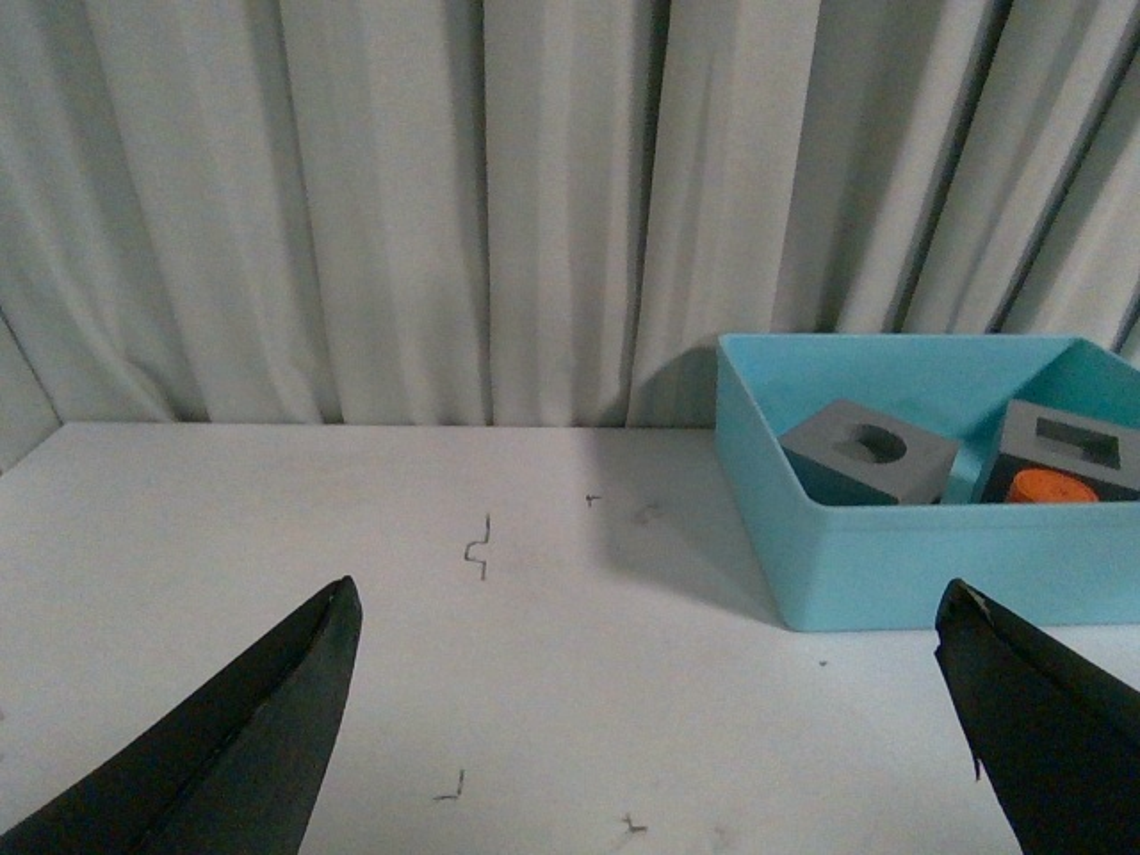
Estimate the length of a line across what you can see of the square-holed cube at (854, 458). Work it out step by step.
Physical size ≈ 10.8 cm
Endpoints: (785, 434), (941, 489)
Apparent size = sqrt((941 - 785)^2 + (489 - 434)^2) = 165 px
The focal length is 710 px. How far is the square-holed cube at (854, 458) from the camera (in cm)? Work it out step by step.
Depth = focal length * physical size / apparent size = 710 * 10.8 / 165 = 46.5 cm
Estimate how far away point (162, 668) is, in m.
0.41
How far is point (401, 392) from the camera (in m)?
0.62
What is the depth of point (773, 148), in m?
0.50
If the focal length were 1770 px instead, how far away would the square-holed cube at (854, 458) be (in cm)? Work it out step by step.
Depth = focal length * physical size / apparent size = 1770 * 10.8 / 165 = 115.9 cm
